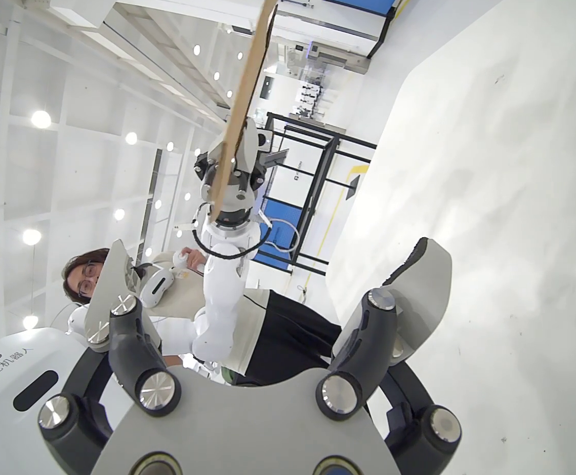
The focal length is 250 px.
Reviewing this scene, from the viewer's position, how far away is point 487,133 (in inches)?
11.59

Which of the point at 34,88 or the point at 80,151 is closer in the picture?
the point at 34,88

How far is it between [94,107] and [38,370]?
4171 millimetres

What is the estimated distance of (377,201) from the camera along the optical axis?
23.11 inches

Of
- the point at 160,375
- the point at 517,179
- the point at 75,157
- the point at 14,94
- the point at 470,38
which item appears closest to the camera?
the point at 160,375

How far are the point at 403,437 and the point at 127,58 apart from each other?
4572mm

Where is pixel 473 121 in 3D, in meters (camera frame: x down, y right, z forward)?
(-0.153, 0.246, 0.322)

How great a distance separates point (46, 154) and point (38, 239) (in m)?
1.131

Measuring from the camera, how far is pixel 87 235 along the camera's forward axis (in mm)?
3550

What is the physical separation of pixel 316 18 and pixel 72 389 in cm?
447.4

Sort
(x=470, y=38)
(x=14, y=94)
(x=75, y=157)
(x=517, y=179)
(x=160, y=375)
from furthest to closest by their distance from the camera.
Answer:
(x=75, y=157) → (x=14, y=94) → (x=470, y=38) → (x=517, y=179) → (x=160, y=375)

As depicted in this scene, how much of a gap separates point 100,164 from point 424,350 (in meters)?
4.539

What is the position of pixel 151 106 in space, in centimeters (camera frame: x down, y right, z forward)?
(-234.3, -246.8, 398.5)

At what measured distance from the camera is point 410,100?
0.528 metres

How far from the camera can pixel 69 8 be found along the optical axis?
76.64 inches

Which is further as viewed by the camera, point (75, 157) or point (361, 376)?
point (75, 157)

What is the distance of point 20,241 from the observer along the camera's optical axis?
259.8cm

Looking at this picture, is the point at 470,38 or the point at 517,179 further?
the point at 470,38

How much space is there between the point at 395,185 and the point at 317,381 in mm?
512

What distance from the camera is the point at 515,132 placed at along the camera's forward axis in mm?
252

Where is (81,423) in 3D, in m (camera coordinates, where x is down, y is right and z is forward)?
(0.050, -0.055, 0.059)

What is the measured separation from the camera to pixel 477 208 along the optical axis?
28.4 cm

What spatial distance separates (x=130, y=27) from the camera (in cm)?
297.8
